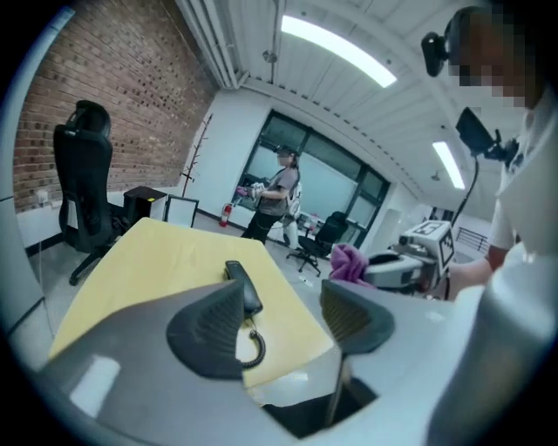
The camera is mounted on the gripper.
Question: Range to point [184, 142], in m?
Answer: 1.815 metres

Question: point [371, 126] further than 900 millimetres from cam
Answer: yes

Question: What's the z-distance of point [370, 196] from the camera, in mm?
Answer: 3033 millimetres

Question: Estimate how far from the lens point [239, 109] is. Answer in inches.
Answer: 80.2 inches

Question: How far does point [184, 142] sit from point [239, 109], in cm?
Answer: 119.9 centimetres

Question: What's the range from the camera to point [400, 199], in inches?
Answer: 111.3 inches

